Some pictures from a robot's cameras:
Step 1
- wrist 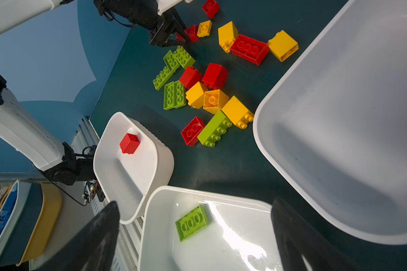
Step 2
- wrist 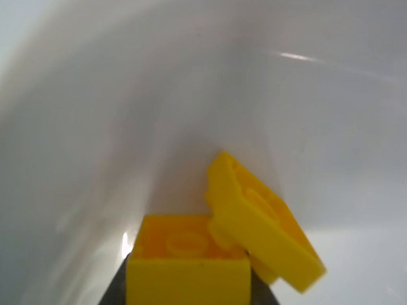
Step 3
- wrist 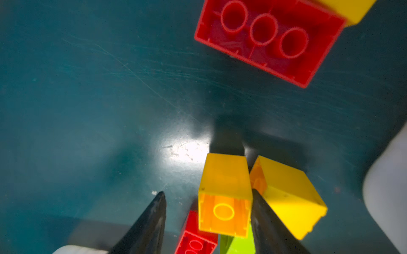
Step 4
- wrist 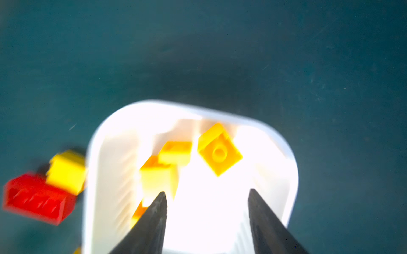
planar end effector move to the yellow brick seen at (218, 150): 0.015 m to the right, then 0.002 m up
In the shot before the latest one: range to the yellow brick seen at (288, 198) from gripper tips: 0.053 m
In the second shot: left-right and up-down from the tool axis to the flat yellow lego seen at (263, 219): 0.021 m to the right, then 0.037 m up
